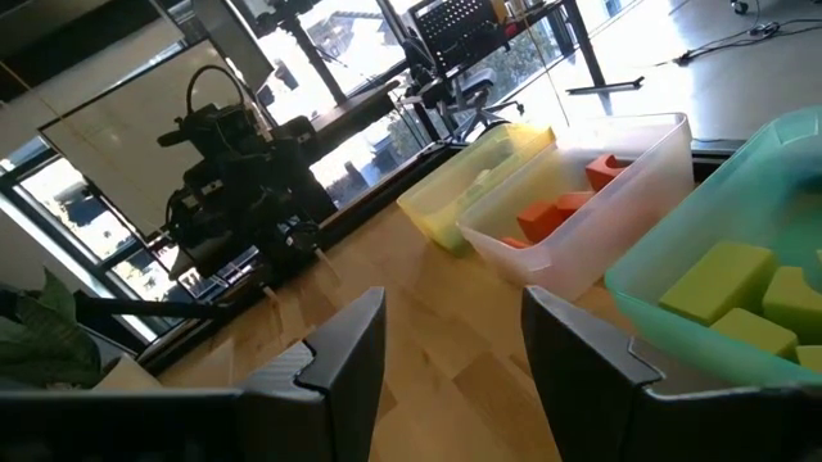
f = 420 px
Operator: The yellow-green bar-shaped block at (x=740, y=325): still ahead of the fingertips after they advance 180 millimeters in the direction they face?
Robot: no
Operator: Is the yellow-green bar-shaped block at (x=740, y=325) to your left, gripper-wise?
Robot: no
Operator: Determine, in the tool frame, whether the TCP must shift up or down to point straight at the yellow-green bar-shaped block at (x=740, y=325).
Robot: down
